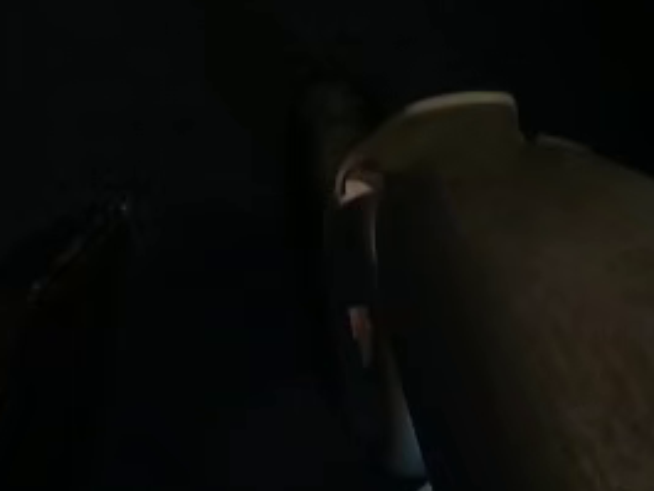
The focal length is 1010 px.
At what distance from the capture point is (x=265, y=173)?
0.597 meters

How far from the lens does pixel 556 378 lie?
0.126m

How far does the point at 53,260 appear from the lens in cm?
9.5

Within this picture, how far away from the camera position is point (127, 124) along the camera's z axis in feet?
1.881

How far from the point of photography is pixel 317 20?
588mm

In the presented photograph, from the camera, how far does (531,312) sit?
0.140 meters

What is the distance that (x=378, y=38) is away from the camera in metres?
0.599

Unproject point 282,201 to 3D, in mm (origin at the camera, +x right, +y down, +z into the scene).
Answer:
(-26, -27, 594)

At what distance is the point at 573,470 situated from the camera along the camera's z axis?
11.1 cm

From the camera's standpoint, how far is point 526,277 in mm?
148
